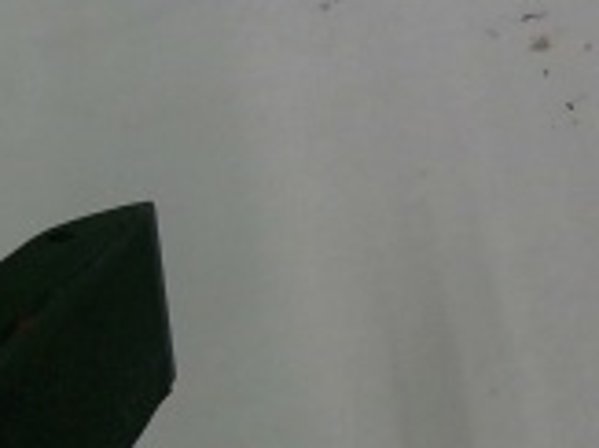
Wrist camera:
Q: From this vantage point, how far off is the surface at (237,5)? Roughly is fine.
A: 10 in
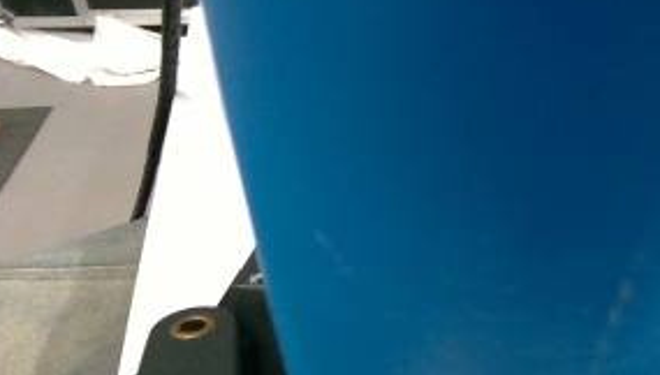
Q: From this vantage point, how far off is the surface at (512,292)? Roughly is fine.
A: 2 in
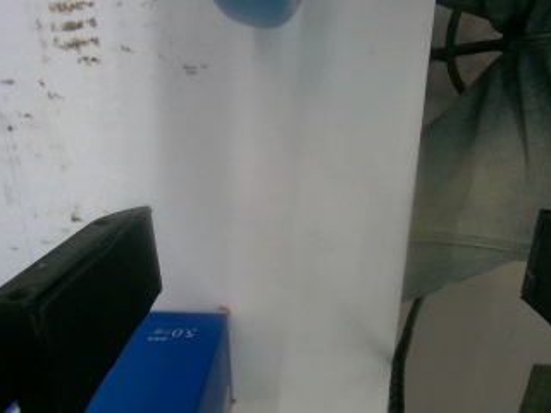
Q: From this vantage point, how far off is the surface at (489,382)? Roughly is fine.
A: 42 in
